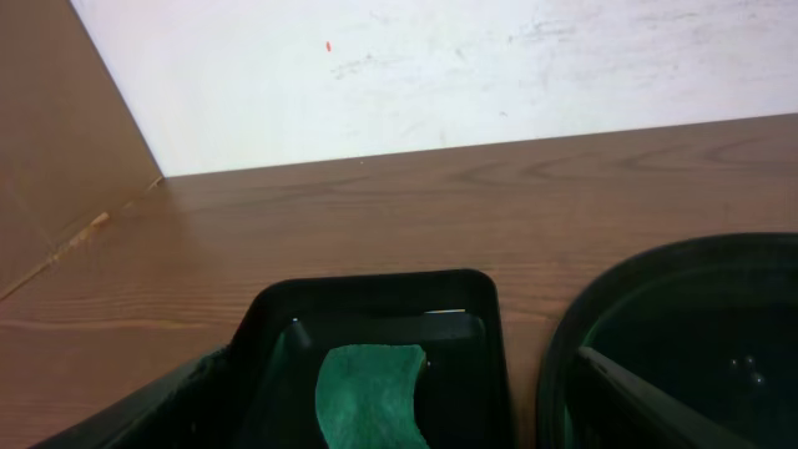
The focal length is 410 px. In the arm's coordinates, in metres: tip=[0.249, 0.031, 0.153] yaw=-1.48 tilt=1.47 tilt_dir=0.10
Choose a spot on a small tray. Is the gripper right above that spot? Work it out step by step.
Small tray: at (468, 387)
Going straight down, the gripper lands: below the picture
Error right in the picture ≈ 0.022 m
Error up in the picture ≈ 0.107 m
Picture right, in the arm's axes = (cos(yaw), sin(yaw)) = (cos(-1.48), sin(-1.48)) = (0.091, -0.996)
Picture up, in the arm's axes = (-sin(yaw), cos(yaw)) = (0.996, 0.091)
Move = error right × picture right + error up × picture up = 0.022 × (0.091, -0.996) + 0.107 × (0.996, 0.091) = (0.109, -0.012) m
Goal = tip + move = (0.249, 0.031) + (0.109, -0.012) = (0.358, 0.019) m
Distance to move = √(0.109² + (-0.012)²) = 0.110 m
Lined up (within 0.02 m)? 0.110 ≥ 0.02, so no
